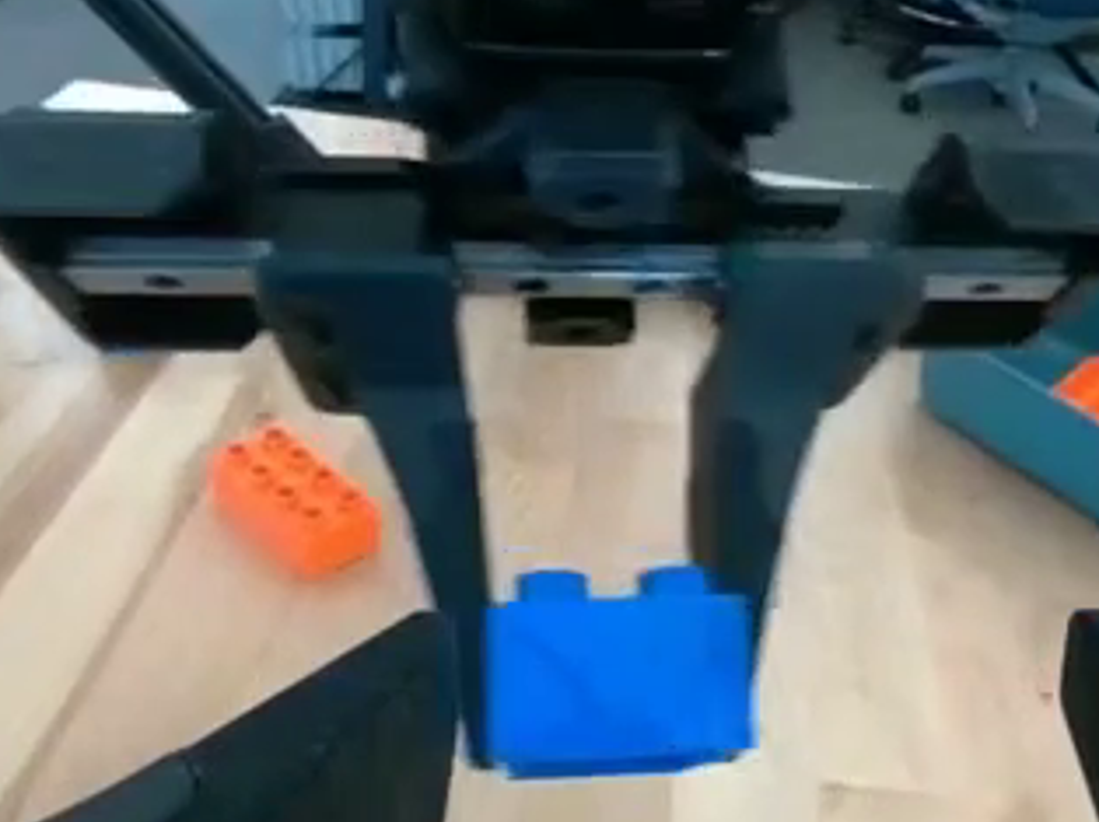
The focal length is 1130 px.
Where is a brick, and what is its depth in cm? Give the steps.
Location: (617, 676)
Opposite edges: (485, 677), (750, 665)
Span in the image = √((750 − 485)² + (677 − 665)²) = 265 px
True span ≈ 3.6 cm
Depth = focal length × true span ÷ span in the image = 1130 × 3.6 ÷ 265 = 15.4 cm
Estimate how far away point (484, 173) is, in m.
0.175
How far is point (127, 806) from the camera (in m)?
0.066
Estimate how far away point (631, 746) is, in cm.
14.9
